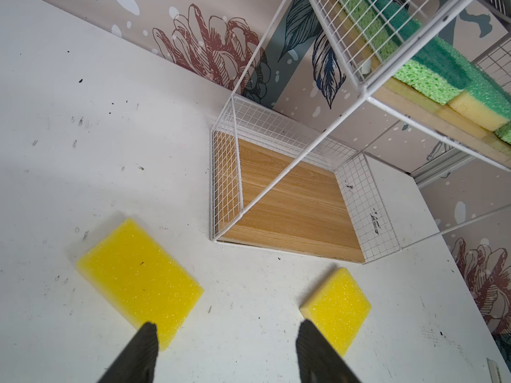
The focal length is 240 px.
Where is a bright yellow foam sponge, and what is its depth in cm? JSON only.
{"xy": [137, 276], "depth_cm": 24.7}
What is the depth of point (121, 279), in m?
0.238
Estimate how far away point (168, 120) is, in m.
0.404
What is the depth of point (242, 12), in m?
0.461
